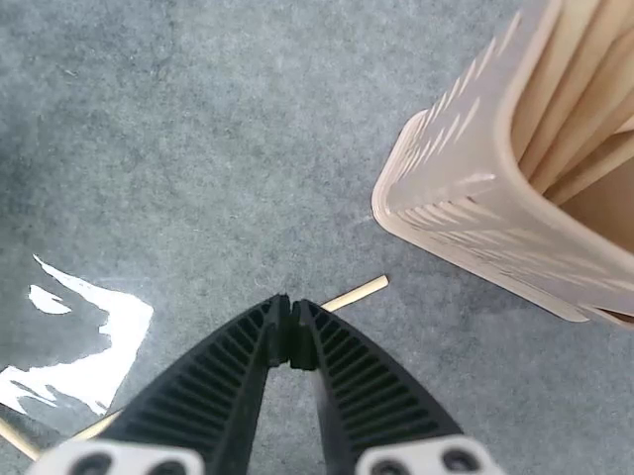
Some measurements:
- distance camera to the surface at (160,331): 0.24 m
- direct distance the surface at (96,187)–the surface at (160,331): 0.08 m
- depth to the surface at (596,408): 0.25 m
